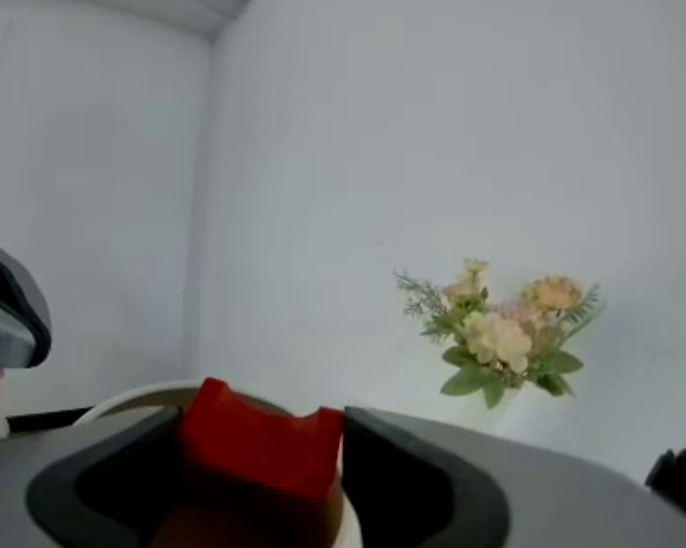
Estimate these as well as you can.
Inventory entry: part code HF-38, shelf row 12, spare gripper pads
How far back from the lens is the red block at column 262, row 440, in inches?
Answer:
3.6
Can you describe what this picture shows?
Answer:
A gripper holds a red block above a round, white-rimmed container, with a bunch of pastel flowers against a plain pale wall behind it.
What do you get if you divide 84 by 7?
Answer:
Dividing 84 by 7 gives 12.
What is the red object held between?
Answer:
The gripper's two jaws
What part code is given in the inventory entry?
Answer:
HF-38
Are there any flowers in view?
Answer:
Yes, there are
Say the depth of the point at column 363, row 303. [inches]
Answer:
22.0
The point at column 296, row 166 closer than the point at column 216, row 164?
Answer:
yes
